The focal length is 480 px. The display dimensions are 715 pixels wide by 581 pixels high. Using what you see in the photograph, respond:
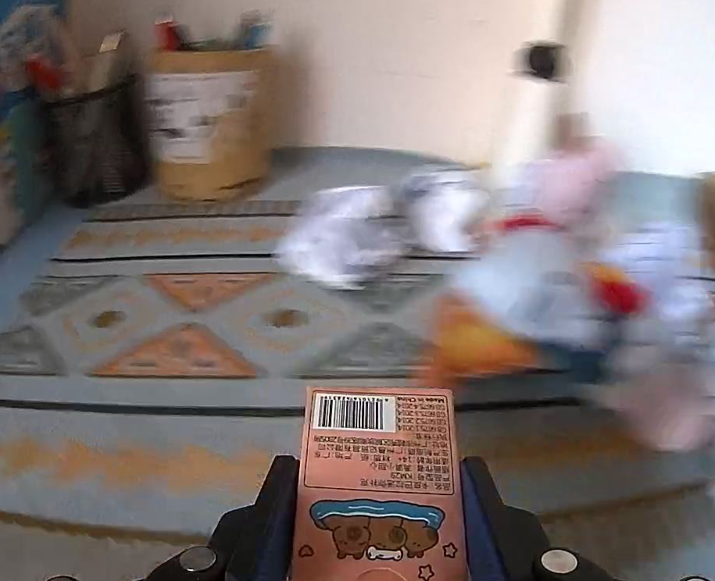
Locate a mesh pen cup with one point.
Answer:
(96, 145)

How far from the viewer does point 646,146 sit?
436 mm

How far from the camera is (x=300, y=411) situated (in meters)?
0.194

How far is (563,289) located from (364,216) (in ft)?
0.377

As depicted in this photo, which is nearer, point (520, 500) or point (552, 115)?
point (520, 500)

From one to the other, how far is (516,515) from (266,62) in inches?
13.23

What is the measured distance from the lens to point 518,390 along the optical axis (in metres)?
0.212

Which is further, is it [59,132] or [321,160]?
[321,160]

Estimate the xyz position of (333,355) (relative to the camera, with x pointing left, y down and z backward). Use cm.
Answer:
(1.1, 3.0, -22.4)

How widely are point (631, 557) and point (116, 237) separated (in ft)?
1.151

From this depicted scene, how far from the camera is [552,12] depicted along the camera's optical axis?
30.3cm

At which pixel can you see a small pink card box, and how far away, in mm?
(380, 495), 94 mm

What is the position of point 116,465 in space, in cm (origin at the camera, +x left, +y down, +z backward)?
(9.5, 6.6, -16.3)

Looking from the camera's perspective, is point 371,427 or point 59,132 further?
point 59,132

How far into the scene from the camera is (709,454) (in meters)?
0.181

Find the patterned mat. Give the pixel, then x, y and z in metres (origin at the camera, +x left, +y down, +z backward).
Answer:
(178, 331), at (0.090, 0.019, -0.231)

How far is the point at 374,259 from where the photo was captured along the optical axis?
25.6 centimetres

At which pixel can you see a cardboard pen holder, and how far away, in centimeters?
[208,129], 32.2 centimeters

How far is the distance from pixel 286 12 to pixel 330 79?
0.074 m

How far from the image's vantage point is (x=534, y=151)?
35.8 centimetres

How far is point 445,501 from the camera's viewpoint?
0.093 metres
